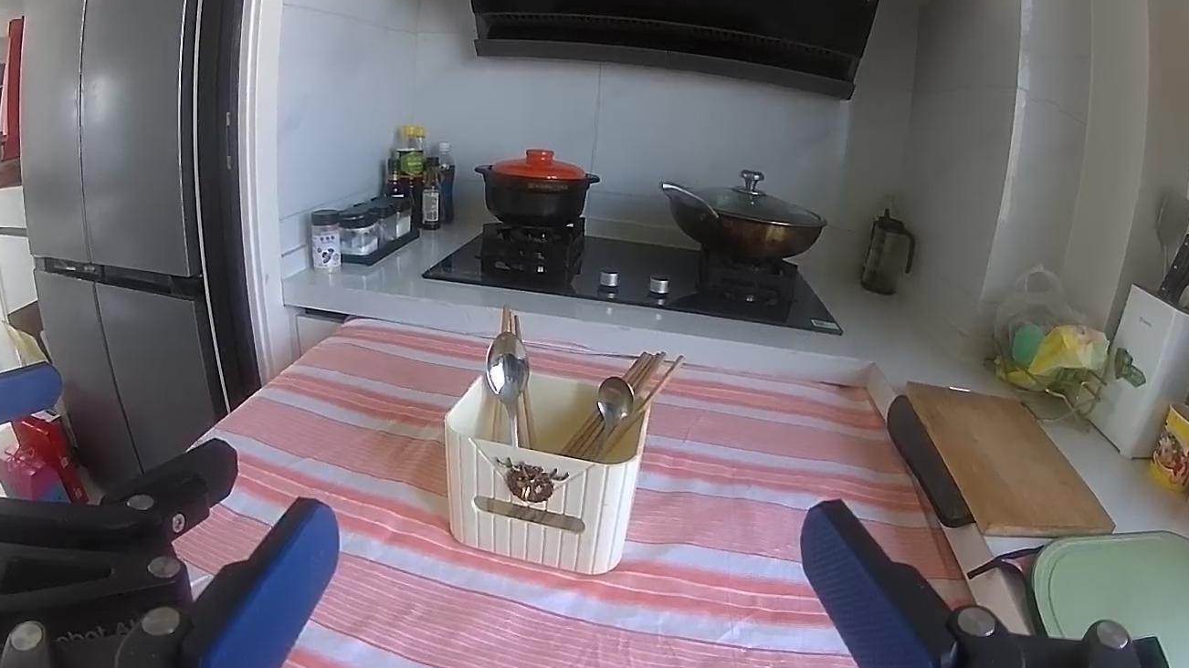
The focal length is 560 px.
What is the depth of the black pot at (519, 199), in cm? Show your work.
Actual size ≈ 19.8 cm
Opposite edges: (485, 194), (585, 203)
Size in pixels = √((585 - 485)² + (203 - 194)²) = 100 px
Distance = focal length × actual size / size in pixels = 560 × 19.8 / 100 = 110.9 cm
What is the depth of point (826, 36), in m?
0.982
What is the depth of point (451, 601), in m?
0.416
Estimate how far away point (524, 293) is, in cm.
94.5
